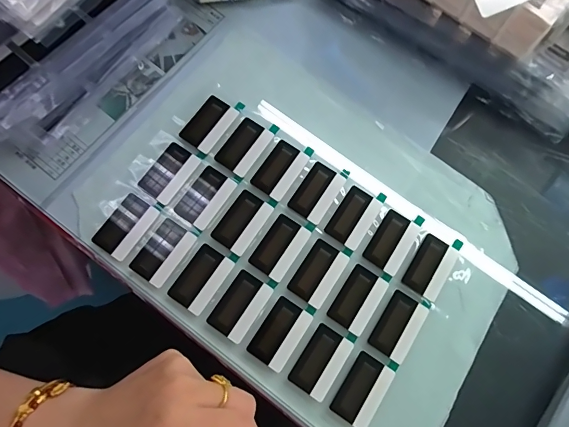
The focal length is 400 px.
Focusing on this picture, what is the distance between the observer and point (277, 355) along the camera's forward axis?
33.2 centimetres

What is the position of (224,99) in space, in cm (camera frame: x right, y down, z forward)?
(-5.8, -11.2, 39.3)

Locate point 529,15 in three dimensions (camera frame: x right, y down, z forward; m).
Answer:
(0.207, -0.167, 0.339)

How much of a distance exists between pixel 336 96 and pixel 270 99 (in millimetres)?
69

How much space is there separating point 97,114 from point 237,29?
0.166 metres

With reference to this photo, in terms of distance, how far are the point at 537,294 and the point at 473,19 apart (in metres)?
0.259

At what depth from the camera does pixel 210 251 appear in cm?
35.3

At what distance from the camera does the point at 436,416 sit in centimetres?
33.3

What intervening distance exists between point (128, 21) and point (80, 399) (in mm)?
318

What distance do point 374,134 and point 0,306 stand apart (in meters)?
1.081

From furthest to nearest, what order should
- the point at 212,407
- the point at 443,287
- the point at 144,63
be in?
the point at 144,63, the point at 443,287, the point at 212,407

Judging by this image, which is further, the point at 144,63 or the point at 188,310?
the point at 144,63

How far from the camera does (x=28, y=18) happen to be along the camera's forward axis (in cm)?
29.9

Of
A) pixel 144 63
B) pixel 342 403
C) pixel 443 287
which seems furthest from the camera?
pixel 144 63

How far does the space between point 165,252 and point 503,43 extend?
36.1 cm

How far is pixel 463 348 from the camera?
347mm

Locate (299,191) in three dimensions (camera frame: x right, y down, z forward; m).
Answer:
(0.014, -0.021, 0.374)

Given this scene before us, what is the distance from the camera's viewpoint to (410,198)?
0.386 m

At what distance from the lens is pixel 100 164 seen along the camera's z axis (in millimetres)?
372

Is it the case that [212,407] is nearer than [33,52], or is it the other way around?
[212,407]

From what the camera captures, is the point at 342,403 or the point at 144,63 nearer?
the point at 342,403

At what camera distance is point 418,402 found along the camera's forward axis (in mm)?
336

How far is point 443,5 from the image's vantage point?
0.378 meters
